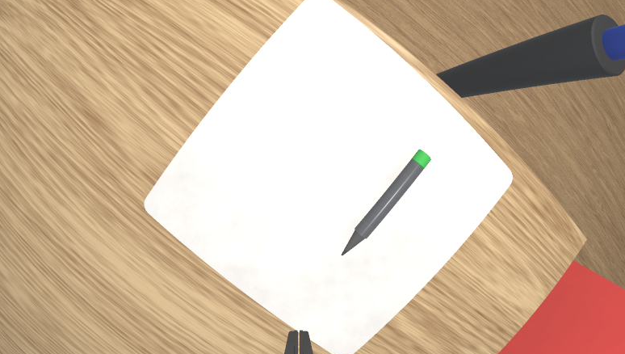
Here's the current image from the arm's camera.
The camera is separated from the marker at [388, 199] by 35.0 cm.
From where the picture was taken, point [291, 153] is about 35.8 cm away.
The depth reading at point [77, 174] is 35.9 cm.
